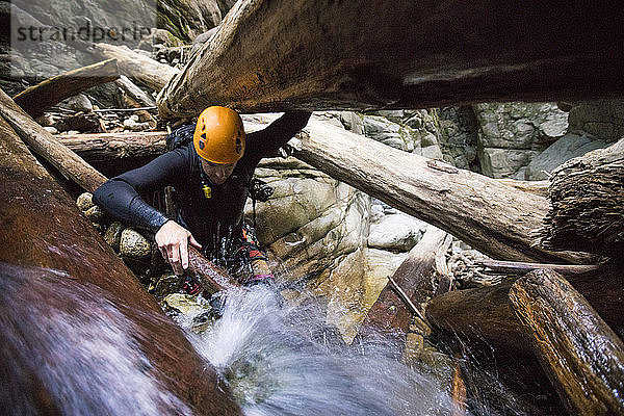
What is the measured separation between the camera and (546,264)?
1876mm

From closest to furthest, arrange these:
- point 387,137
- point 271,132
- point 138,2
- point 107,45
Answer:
1. point 271,132
2. point 107,45
3. point 138,2
4. point 387,137

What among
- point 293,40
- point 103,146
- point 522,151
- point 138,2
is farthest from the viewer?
point 522,151

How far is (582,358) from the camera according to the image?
1.05m

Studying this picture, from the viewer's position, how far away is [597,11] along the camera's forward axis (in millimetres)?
486

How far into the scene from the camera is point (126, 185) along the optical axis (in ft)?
7.58

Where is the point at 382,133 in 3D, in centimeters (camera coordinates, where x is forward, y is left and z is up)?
(1260, -321, 340)

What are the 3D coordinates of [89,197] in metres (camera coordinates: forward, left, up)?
(2.85, 2.30, 0.11)

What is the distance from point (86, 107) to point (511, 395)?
7.86 m

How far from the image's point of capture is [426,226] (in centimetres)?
846

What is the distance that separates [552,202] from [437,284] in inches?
100

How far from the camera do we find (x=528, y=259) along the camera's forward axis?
2127 millimetres

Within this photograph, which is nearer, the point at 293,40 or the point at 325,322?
the point at 293,40

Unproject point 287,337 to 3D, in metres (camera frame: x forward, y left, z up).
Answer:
(2.00, 0.18, -0.94)

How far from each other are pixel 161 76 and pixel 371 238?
6437 millimetres

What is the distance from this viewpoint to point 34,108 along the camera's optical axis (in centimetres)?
429

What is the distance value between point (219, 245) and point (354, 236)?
4161 millimetres

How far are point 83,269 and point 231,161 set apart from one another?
5.20 feet

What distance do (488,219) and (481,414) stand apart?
1371 mm

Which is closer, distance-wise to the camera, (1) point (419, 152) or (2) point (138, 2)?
(2) point (138, 2)

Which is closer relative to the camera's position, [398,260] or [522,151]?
[398,260]

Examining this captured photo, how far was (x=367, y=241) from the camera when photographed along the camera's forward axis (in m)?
8.15

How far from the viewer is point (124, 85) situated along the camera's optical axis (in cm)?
569
